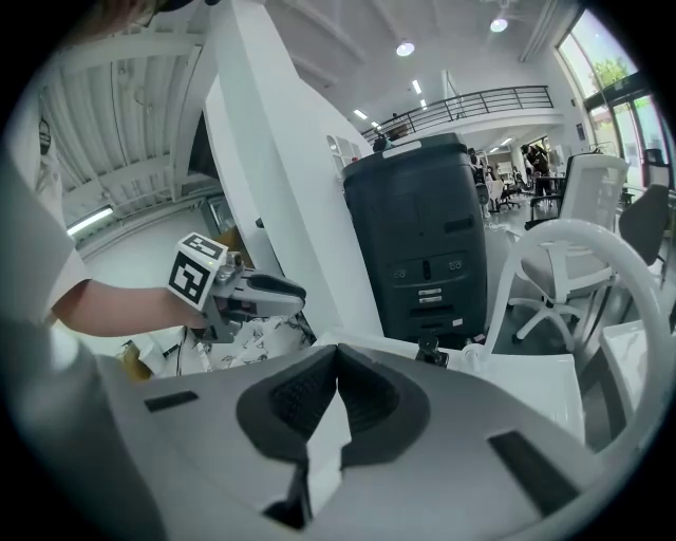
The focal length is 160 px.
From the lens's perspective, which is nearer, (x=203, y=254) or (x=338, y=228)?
(x=203, y=254)

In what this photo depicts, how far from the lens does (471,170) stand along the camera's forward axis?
0.44 metres

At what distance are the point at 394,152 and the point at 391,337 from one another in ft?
2.78

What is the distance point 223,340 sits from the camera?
0.21 m

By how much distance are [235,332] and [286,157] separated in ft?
1.42

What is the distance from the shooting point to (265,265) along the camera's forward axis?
1293 mm

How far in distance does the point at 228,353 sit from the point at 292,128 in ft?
3.77

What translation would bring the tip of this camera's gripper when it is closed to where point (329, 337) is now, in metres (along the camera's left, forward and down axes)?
(0.022, 0.415, 0.186)

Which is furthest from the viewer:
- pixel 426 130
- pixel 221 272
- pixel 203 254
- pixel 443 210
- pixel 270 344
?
pixel 426 130

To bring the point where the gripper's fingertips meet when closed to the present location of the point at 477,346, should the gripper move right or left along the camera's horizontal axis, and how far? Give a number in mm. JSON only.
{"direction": "right", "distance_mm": 254}

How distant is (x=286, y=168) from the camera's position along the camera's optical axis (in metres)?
0.38

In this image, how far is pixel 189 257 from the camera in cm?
14.5

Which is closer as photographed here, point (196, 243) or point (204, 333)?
point (196, 243)

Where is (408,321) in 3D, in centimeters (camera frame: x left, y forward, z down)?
(-35.1, 73.2, 26.6)

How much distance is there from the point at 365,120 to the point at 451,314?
6420 millimetres

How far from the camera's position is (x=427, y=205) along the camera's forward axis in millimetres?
507

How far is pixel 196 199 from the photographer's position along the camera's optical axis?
246.9 cm

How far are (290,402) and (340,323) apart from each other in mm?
499

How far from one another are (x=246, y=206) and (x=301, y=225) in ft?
3.46

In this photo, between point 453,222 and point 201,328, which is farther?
point 453,222

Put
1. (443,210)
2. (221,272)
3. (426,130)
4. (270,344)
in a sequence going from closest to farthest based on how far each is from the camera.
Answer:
(221,272) → (443,210) → (270,344) → (426,130)

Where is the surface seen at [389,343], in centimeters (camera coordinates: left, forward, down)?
(-14.3, 40.5, 21.0)

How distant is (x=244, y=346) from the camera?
862 mm

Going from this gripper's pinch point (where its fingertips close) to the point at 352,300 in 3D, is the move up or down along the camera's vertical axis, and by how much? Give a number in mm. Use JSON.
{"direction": "down", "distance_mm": 68}

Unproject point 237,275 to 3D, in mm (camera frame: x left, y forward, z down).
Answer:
(153, 219, 11)

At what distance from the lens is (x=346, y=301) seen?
55.8 centimetres

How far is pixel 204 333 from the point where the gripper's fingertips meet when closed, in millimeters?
226
